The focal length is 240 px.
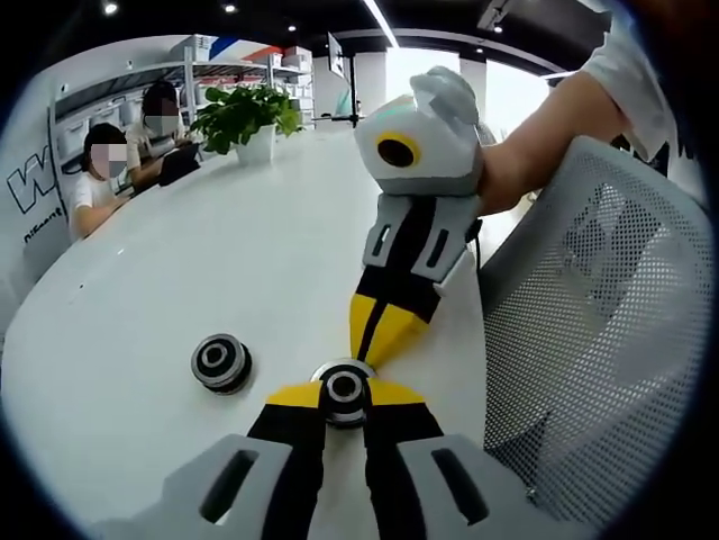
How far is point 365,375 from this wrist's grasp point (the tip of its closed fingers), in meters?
0.015

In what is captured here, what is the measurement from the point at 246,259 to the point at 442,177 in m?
0.222

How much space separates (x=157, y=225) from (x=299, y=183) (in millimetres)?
331

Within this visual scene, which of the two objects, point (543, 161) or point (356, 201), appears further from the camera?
point (356, 201)

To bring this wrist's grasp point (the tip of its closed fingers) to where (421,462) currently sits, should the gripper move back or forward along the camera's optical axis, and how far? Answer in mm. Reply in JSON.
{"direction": "back", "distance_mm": 70}

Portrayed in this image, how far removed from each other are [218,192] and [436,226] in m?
0.529

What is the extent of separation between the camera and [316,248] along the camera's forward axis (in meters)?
0.265

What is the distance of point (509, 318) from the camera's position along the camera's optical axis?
178mm

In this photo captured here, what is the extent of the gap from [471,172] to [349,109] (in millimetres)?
2024

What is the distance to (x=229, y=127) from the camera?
546 mm

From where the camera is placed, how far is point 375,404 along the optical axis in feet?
0.273

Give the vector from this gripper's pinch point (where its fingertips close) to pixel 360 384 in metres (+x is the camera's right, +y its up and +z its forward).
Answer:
(-0.001, -0.003, 0.007)

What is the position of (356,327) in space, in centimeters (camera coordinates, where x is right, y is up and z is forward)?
(0.1, -3.6, 15.4)

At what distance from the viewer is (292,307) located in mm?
196

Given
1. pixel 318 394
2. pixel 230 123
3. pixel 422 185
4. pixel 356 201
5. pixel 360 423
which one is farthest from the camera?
pixel 230 123

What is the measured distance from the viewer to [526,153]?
153 millimetres

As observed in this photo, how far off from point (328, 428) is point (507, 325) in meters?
0.168

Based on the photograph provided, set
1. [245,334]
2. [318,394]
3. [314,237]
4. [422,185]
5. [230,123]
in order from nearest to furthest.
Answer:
[318,394] < [422,185] < [245,334] < [314,237] < [230,123]

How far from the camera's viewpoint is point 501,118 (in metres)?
3.107

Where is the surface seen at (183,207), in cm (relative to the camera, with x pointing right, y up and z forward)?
(-40.1, 15.4, 43.5)

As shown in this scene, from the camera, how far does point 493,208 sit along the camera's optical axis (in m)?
0.176

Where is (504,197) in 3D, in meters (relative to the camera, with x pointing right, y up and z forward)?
(0.129, 0.065, 0.168)

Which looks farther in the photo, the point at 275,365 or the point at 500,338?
the point at 500,338

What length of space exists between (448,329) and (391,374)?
0.201ft

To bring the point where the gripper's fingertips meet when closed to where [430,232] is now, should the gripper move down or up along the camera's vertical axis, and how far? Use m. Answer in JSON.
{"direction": "up", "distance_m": 0.085}

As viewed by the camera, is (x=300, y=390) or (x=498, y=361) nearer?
(x=300, y=390)

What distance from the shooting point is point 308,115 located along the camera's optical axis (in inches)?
136.30
